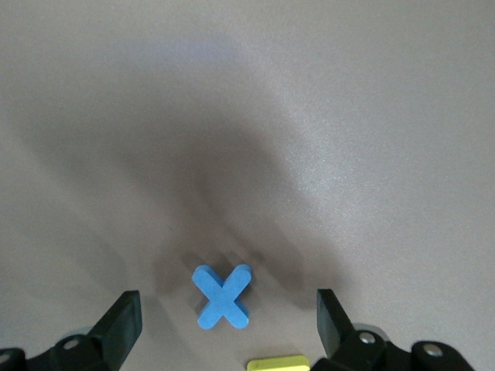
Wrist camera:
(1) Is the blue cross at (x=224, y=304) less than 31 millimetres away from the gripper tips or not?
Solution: Yes
